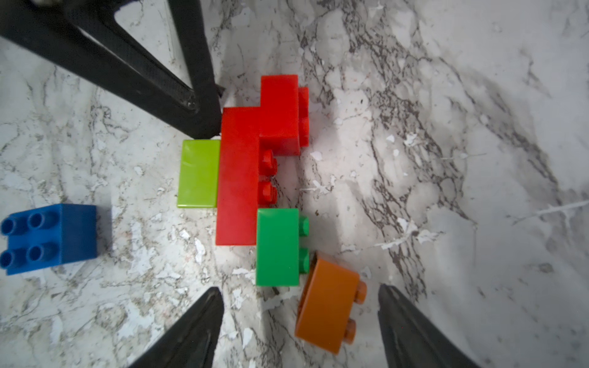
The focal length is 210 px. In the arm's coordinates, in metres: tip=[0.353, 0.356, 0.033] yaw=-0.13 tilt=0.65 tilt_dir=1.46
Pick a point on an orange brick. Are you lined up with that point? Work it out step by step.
Orange brick: pixel (334, 288)
Spot straight below the gripper: (297, 300)
Error right in the image ≈ 0.015 m
Error up in the image ≈ 0.007 m
Image right, in the arm's axes = (cos(yaw), sin(yaw)) = (cos(-0.13), sin(-0.13)) = (0.992, -0.130)
Image up, in the arm's axes = (-sin(yaw), cos(yaw)) = (0.130, 0.992)
Move = error right × image right + error up × image up = 0.015 × (0.992, -0.130) + 0.007 × (0.130, 0.992) = (0.016, 0.005) m
New position = tip + move = (0.353, 0.356) + (0.016, 0.005) = (0.369, 0.361) m
Distance to move = √(0.016² + 0.005²) = 0.017 m
Lined up (within 0.02 m)? 0.017 < 0.02, so yes
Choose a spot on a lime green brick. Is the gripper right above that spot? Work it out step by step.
Lime green brick: pixel (201, 151)
Spot straight below the gripper: (297, 300)
Error right in the image ≈ -0.047 m
Error up in the image ≈ 0.064 m
Image right, in the arm's axes = (cos(yaw), sin(yaw)) = (cos(-0.13), sin(-0.13)) = (0.992, -0.130)
Image up, in the arm's axes = (-sin(yaw), cos(yaw)) = (0.130, 0.992)
Move = error right × image right + error up × image up = -0.047 × (0.992, -0.130) + 0.064 × (0.130, 0.992) = (-0.038, 0.070) m
New position = tip + move = (0.353, 0.356) + (-0.038, 0.070) = (0.315, 0.426) m
Distance to move = √((-0.038)² + 0.070²) = 0.080 m
Lined up (within 0.02 m)? 0.080 ≥ 0.02, so no
